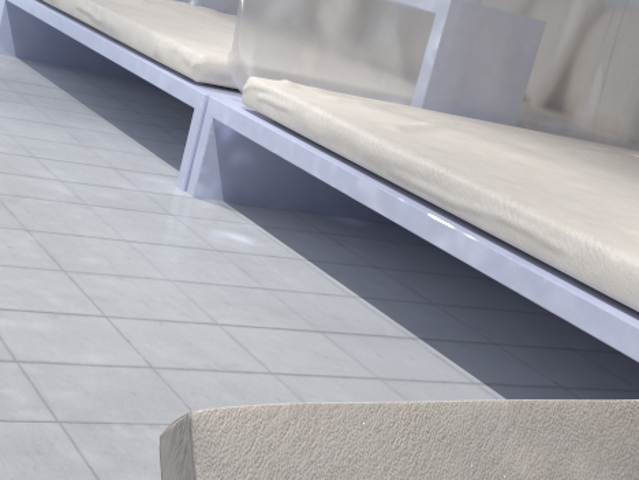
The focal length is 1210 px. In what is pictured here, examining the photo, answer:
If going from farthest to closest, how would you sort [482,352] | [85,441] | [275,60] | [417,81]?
[417,81], [275,60], [482,352], [85,441]

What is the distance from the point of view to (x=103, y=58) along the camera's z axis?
563cm

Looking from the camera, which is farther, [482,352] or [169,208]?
[169,208]

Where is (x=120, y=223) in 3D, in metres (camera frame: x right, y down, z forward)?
(-0.51, -0.04, 3.07)

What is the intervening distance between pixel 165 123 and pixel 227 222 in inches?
56.7

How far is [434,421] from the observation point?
0.89 meters

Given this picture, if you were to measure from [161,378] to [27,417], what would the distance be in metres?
0.34

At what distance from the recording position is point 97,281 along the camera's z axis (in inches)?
101

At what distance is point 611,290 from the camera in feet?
7.21

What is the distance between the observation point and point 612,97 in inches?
172

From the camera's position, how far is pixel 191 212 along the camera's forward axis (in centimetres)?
339

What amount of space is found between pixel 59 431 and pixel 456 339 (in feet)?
4.13

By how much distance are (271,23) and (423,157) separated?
1046 mm

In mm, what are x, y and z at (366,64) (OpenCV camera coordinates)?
(149, -554, 3828)

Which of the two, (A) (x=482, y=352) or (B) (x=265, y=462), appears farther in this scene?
(A) (x=482, y=352)

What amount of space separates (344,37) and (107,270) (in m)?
1.39

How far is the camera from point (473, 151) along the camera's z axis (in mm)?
3056

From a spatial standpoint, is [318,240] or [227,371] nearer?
[227,371]

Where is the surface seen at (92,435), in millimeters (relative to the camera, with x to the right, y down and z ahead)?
(-343, 294, 1823)

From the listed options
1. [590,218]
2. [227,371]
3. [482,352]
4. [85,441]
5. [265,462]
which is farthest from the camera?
[482,352]

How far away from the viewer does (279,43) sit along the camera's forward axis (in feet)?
11.8

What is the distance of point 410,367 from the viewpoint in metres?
2.55

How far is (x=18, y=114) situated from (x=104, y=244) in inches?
57.3
